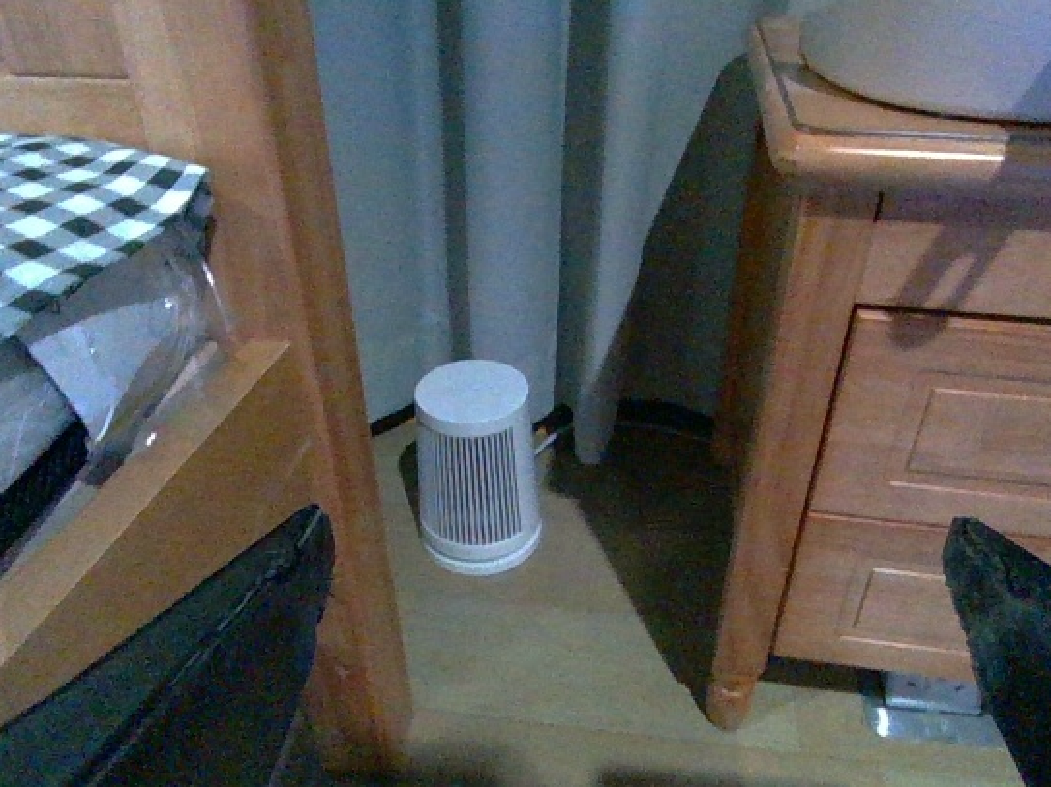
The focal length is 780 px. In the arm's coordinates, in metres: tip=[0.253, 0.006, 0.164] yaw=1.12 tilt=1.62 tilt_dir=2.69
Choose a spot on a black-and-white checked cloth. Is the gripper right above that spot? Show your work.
Black-and-white checked cloth: at (47, 234)
Going straight down, the gripper lands: below the picture
Offset right in the picture ~ -0.194 m
Offset up in the picture ~ 0.186 m
Picture right, in the arm's axes = (cos(yaw), sin(yaw)) = (cos(1.12), sin(1.12)) = (0.436, 0.900)
Picture up, in the arm's axes = (-sin(yaw), cos(yaw)) = (-0.900, 0.436)
Move = offset right * picture right + offset up * picture up = -0.194 * (0.436, 0.900) + 0.186 * (-0.900, 0.436) = (-0.252, -0.094) m
New position = tip + move = (0.253, 0.006) + (-0.252, -0.094) = (0.001, -0.088) m
Distance to move = sqrt((-0.252)**2 + (-0.094)**2) = 0.269 m
Lined up (within 0.02 m)? 0.269 >= 0.02, so no
